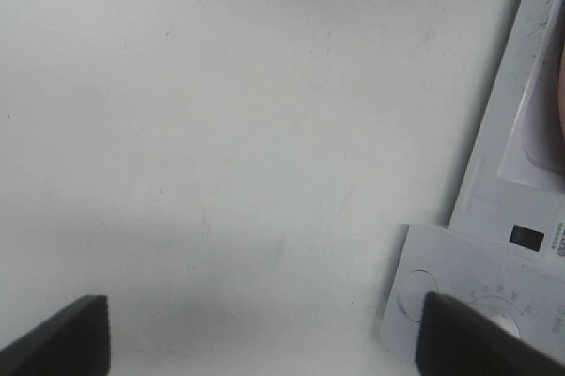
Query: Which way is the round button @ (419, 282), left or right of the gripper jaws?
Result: Right
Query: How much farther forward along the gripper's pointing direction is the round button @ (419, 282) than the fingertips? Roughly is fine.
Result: About 171 mm
